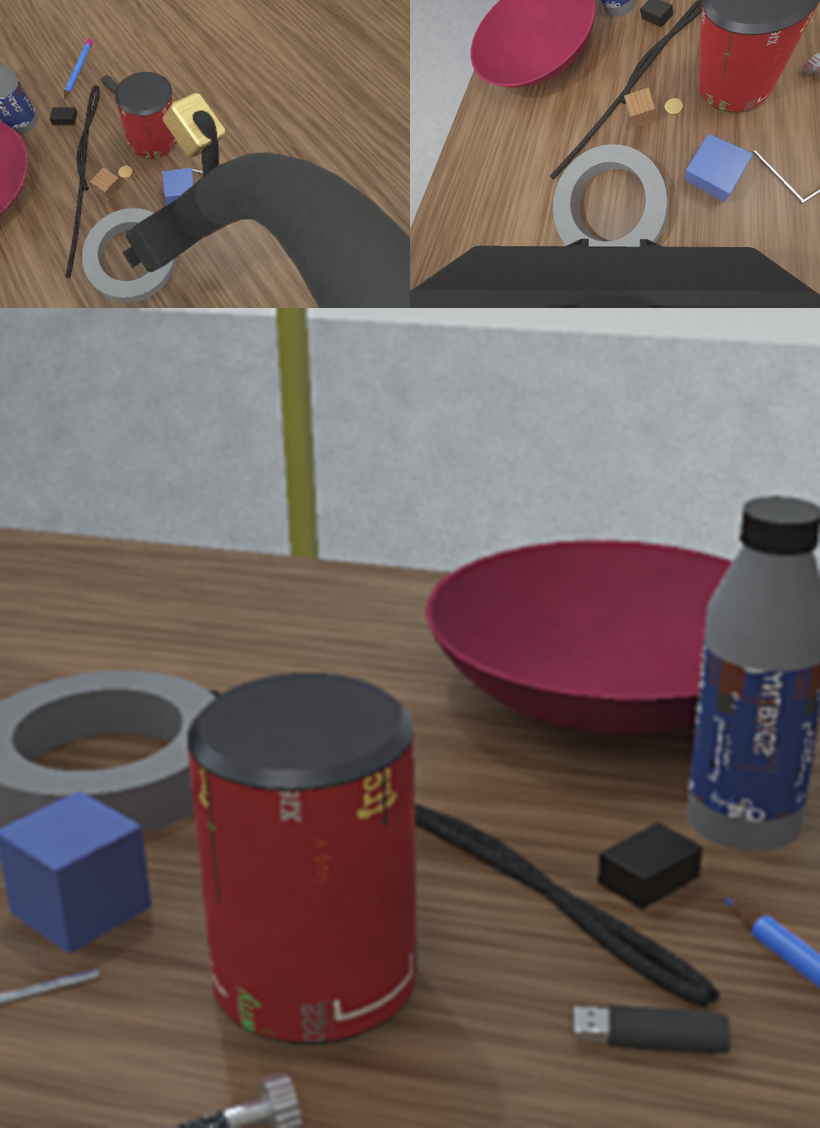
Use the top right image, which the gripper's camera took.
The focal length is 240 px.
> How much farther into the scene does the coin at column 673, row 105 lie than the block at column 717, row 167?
Around 7.2 centimeters, I think.
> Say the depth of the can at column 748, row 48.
It's about 17.1 centimeters away.
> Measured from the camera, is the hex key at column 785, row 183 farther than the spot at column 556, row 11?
No
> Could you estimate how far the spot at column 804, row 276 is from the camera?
It's roughly 19.3 centimeters from the lens.
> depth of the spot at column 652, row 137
Roughly 26.9 centimeters.
